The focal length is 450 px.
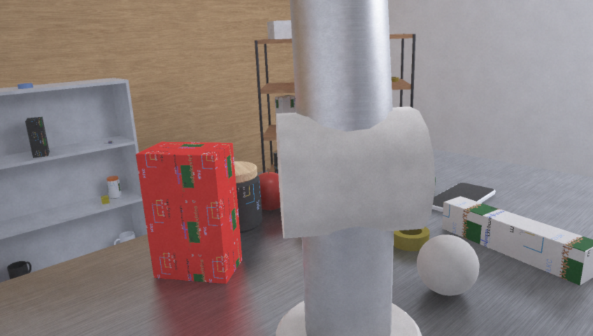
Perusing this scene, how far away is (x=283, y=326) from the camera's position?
1.333 feet

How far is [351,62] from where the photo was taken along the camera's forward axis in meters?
0.315

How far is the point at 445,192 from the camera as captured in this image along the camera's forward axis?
2.604ft

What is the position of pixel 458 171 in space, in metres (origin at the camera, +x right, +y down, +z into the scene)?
(0.338, 0.008, 0.932)

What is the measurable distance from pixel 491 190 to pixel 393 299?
394mm

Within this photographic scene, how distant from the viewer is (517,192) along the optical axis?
803 mm

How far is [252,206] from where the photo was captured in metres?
0.676

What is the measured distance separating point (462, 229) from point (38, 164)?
2.243 metres

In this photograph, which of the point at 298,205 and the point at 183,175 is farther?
the point at 183,175

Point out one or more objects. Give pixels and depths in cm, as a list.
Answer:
- box (522, 239): 56.2 cm
- ball (447, 264): 47.2 cm

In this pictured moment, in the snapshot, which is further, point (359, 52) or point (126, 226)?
point (126, 226)

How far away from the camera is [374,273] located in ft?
1.133

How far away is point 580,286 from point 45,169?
2.402 metres

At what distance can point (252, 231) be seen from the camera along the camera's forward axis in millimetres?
689

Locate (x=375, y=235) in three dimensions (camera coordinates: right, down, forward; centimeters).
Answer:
(6.0, 5.1, 33.6)

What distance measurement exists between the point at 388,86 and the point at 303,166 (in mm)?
92

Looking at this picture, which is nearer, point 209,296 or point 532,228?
point 209,296

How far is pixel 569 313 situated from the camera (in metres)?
0.464
